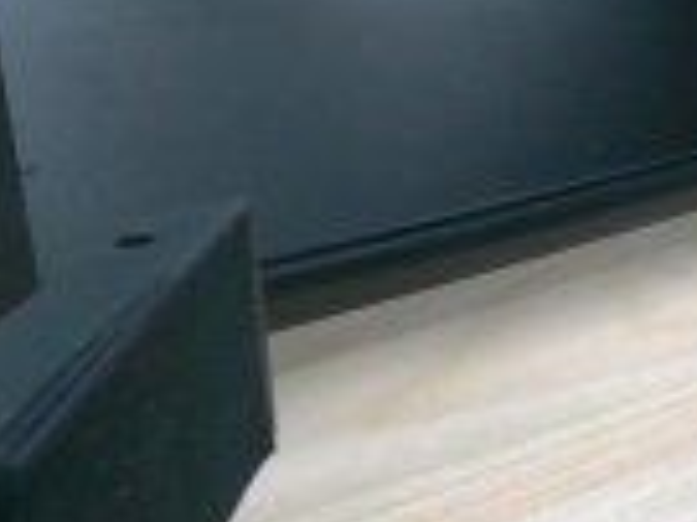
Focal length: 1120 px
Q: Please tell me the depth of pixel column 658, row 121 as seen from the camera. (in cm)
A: The estimated depth of pixel column 658, row 121 from the camera is 27.3 cm.
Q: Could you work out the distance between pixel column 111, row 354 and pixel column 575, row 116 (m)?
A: A string stretched from pixel column 111, row 354 to pixel column 575, row 116 would measure 0.215 m.
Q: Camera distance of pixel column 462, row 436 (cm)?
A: The estimated depth of pixel column 462, row 436 from the camera is 19.6 cm.
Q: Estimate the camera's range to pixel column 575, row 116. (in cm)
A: The z-distance from the camera to pixel column 575, row 116 is 27.7 cm.
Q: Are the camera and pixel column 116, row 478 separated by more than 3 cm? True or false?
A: True
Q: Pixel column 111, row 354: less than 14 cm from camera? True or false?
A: True
